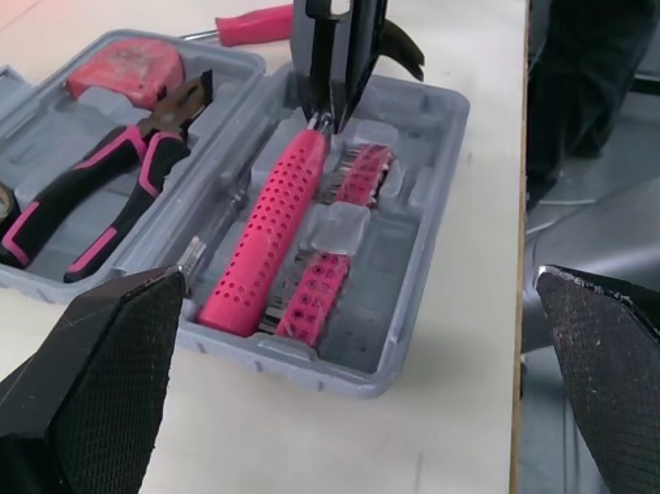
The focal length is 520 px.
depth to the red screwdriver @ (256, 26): 14.4 inches.
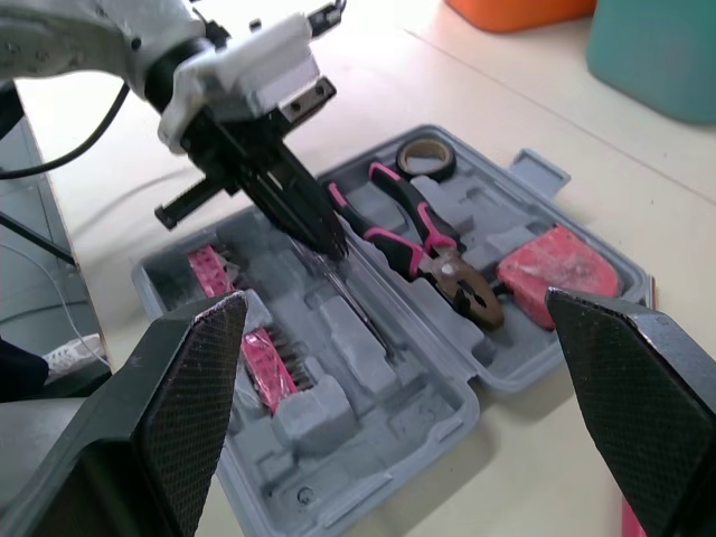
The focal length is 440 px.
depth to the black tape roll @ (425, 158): 13.1 inches.
